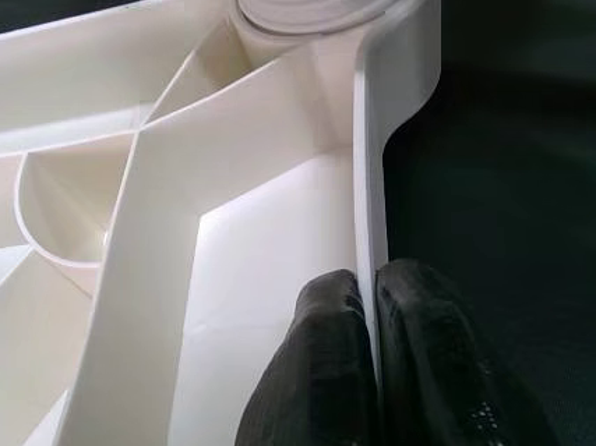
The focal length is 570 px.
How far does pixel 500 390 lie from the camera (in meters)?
0.059

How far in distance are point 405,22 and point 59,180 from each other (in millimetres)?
105

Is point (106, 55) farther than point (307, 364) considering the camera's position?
Yes

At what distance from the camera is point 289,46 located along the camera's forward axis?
158 millimetres

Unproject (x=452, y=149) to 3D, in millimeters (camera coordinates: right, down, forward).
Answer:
(44, -21, 162)

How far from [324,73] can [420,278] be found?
3.70 inches

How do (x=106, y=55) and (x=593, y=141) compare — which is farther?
(x=106, y=55)

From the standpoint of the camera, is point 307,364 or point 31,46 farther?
point 31,46

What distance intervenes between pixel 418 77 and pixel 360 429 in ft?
0.405

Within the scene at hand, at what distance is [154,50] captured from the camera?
189 millimetres

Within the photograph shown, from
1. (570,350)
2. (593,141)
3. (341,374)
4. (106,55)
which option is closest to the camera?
(341,374)

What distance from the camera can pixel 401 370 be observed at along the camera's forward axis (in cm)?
6.8

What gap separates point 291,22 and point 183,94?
0.045 metres

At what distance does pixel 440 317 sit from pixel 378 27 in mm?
101

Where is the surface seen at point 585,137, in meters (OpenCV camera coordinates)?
(0.077, -0.023, 0.150)

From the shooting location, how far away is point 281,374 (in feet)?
0.222

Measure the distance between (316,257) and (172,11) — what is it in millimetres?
90

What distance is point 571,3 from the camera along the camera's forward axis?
0.611ft

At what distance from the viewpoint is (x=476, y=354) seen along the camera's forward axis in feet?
0.207

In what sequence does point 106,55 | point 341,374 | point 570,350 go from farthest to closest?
point 106,55 > point 570,350 > point 341,374

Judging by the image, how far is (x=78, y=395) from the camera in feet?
0.346

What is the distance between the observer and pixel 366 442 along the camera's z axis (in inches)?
2.31

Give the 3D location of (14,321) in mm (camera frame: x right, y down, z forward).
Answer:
(-73, 25, 147)
